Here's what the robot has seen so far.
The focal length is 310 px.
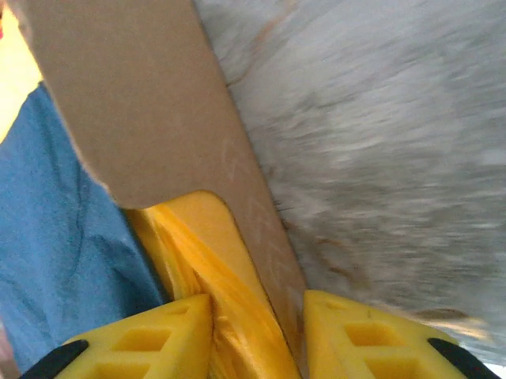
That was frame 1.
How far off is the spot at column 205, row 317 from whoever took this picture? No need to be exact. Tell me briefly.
I'd estimate 8 centimetres.
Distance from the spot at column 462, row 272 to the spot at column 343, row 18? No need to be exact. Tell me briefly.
Best guess: 7 centimetres.
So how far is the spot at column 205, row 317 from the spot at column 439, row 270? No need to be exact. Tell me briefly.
Approximately 6 centimetres.
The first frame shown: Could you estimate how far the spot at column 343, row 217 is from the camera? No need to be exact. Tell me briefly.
9 centimetres, roughly.
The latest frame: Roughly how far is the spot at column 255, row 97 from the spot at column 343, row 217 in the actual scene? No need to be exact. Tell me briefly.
5 centimetres or so.
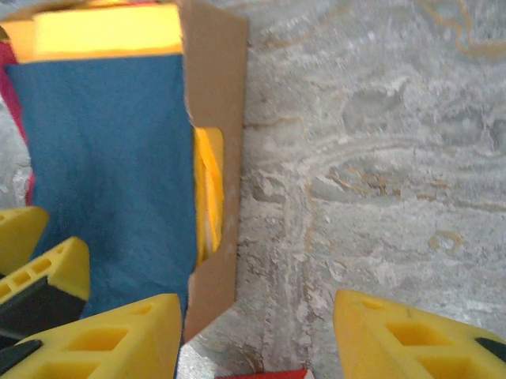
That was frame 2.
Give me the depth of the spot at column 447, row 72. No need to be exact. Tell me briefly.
Around 14 centimetres.
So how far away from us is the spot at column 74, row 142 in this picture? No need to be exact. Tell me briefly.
I'd say 22 centimetres.
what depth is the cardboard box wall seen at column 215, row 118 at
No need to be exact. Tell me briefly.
That's 17 centimetres.
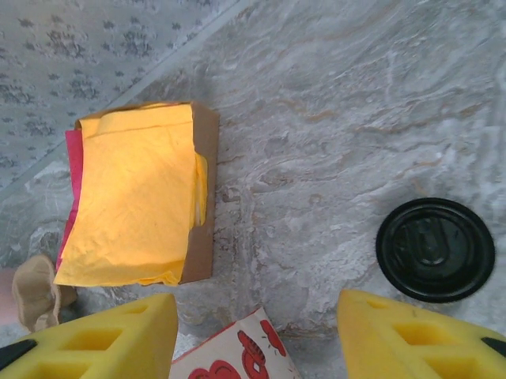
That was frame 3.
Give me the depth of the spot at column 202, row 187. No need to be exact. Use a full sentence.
The camera is 35 centimetres from the spot at column 202, row 187.
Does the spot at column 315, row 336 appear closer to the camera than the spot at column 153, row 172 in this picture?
yes
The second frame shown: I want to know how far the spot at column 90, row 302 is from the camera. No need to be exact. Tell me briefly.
About 25 centimetres.
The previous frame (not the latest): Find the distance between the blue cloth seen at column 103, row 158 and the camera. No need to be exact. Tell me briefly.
Depth: 21 centimetres.
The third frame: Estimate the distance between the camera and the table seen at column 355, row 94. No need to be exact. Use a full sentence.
The camera is 33 centimetres from the table seen at column 355, row 94.
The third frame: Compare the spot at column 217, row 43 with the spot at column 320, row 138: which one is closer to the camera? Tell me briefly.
The spot at column 320, row 138 is closest.
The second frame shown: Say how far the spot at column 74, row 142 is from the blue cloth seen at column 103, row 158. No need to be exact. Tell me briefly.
They're about 3 centimetres apart.
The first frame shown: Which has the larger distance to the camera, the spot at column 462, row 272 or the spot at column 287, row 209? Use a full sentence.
The spot at column 287, row 209 is the more distant one.
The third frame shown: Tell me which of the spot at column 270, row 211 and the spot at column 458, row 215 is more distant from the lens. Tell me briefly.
The spot at column 270, row 211, it's more distant.
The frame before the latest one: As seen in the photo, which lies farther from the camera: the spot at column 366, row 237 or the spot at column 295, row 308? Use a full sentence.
The spot at column 295, row 308 is the more distant one.
